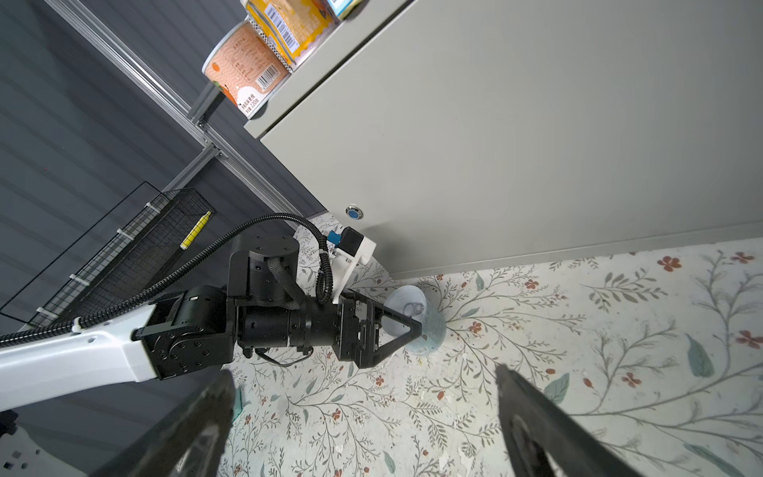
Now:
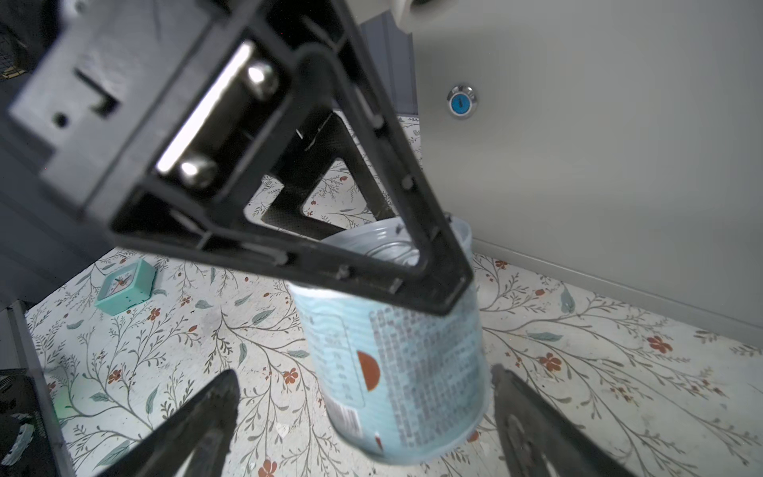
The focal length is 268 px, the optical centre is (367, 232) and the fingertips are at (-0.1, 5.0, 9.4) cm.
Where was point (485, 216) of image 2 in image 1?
[417, 254]
